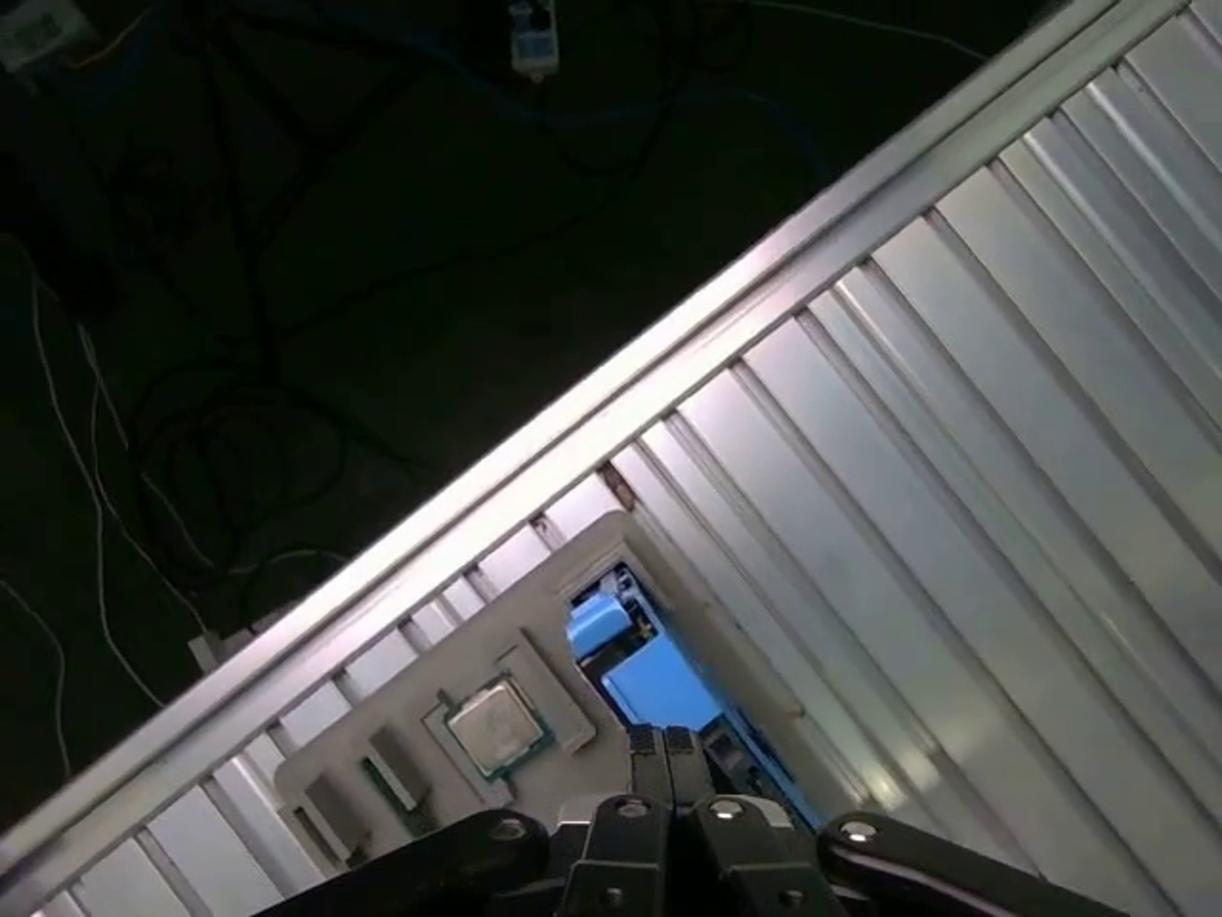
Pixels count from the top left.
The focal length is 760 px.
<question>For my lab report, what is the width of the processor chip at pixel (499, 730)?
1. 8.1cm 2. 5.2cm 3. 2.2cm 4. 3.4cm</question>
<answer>4</answer>
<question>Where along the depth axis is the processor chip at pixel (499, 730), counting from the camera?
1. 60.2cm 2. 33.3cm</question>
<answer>2</answer>
